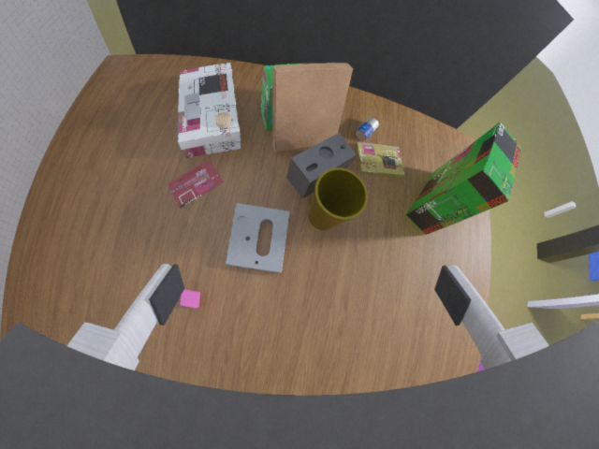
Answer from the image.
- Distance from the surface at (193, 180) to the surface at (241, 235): 5 in
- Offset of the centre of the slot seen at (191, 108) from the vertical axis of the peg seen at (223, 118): 3 in
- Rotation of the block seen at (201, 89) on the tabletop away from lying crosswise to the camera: 77°
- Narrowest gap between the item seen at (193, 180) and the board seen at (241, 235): 2 in
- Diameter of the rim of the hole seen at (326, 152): 1 in
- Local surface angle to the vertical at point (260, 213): 90°
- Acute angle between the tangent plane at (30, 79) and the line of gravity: 0°
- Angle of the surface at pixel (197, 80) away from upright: 90°
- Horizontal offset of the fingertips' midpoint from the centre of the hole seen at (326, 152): 8 in
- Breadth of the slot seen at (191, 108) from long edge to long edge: 1 in
